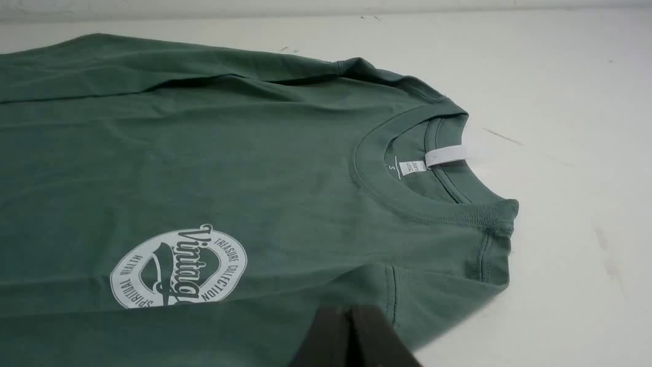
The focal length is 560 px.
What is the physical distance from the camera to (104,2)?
79.7 centimetres

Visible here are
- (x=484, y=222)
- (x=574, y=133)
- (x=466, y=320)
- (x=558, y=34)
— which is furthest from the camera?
(x=558, y=34)

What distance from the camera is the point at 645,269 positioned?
1.180ft

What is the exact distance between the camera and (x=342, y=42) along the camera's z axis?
716 millimetres

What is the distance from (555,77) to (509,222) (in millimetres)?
296

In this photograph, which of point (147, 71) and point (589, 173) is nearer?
point (589, 173)

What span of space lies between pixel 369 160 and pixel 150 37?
0.417 m

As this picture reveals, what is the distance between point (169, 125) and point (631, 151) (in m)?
0.409

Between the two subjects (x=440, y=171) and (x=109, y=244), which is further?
(x=440, y=171)

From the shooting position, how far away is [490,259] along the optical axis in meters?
0.364

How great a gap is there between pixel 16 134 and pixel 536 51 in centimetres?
56.5

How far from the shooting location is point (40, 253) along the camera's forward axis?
14.21 inches

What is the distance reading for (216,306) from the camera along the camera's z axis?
324 mm

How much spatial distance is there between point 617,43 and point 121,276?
0.643 metres

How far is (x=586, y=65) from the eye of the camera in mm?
641

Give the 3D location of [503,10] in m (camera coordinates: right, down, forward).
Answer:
(0.257, -0.250, 0.816)

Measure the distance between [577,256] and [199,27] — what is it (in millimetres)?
590

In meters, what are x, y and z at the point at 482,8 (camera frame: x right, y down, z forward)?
(0.229, -0.256, 0.826)

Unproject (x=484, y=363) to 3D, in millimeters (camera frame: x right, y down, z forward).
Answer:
(86, 98, 299)

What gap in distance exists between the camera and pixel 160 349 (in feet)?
0.984

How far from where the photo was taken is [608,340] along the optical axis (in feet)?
1.021

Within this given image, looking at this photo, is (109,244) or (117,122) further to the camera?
(117,122)

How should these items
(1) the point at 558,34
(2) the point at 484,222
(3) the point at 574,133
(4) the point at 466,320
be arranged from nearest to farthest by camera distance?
(4) the point at 466,320 → (2) the point at 484,222 → (3) the point at 574,133 → (1) the point at 558,34
